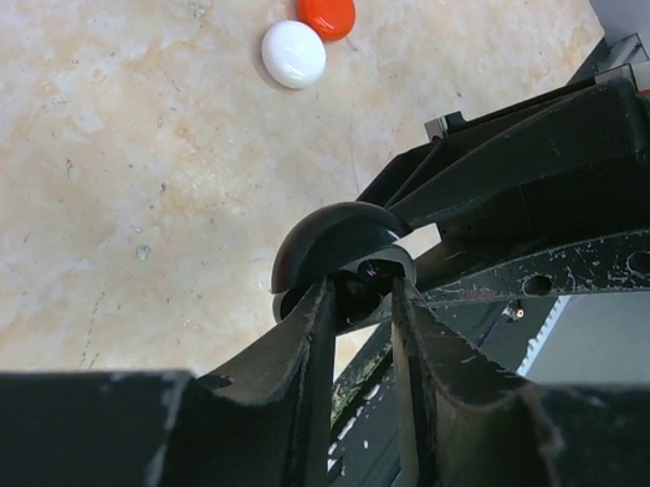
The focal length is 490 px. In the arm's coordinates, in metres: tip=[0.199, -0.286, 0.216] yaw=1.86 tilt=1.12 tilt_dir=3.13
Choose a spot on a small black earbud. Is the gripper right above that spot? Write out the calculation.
Small black earbud: at (369, 285)
Spot straight below the gripper: (208, 300)
Gap right in the picture ~ 0.004 m
Gap up in the picture ~ 0.002 m
Picture right, in the arm's axes = (cos(yaw), sin(yaw)) = (cos(1.86), sin(1.86)) = (-0.285, 0.958)
Picture up, in the arm's axes = (-sin(yaw), cos(yaw)) = (-0.958, -0.285)
Move = gap right * picture right + gap up * picture up = 0.004 * (-0.285, 0.958) + 0.002 * (-0.958, -0.285) = (-0.003, 0.003) m
New position = tip + move = (0.199, -0.286) + (-0.003, 0.003) = (0.196, -0.283) m
Length of the move = sqrt((-0.003)**2 + 0.003**2) = 0.004 m
Lined up (within 0.02 m)? 0.004 < 0.02, so yes
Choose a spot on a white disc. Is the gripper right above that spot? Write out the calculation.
White disc: at (292, 54)
Spot straight below the gripper: (208, 300)
Gap right in the picture ~ 0.044 m
Gap up in the picture ~ 0.176 m
Picture right, in the arm's axes = (cos(yaw), sin(yaw)) = (cos(1.86), sin(1.86)) = (-0.285, 0.958)
Picture up, in the arm's axes = (-sin(yaw), cos(yaw)) = (-0.958, -0.285)
Move = gap right * picture right + gap up * picture up = 0.044 * (-0.285, 0.958) + 0.176 * (-0.958, -0.285) = (-0.181, -0.008) m
New position = tip + move = (0.199, -0.286) + (-0.181, -0.008) = (0.018, -0.294) m
Length of the move = sqrt((-0.181)**2 + (-0.008)**2) = 0.181 m
Lined up (within 0.02 m)? 0.181 >= 0.02, so no
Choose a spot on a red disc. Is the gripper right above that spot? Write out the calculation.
Red disc: at (326, 6)
Spot straight below the gripper: (208, 300)
Gap right in the picture ~ 0.070 m
Gap up in the picture ~ 0.222 m
Picture right, in the arm's axes = (cos(yaw), sin(yaw)) = (cos(1.86), sin(1.86)) = (-0.285, 0.958)
Picture up, in the arm's axes = (-sin(yaw), cos(yaw)) = (-0.958, -0.285)
Move = gap right * picture right + gap up * picture up = 0.070 * (-0.285, 0.958) + 0.222 * (-0.958, -0.285) = (-0.233, 0.004) m
New position = tip + move = (0.199, -0.286) + (-0.233, 0.004) = (-0.034, -0.282) m
Length of the move = sqrt((-0.233)**2 + 0.004**2) = 0.233 m
Lined up (within 0.02 m)? 0.233 >= 0.02, so no
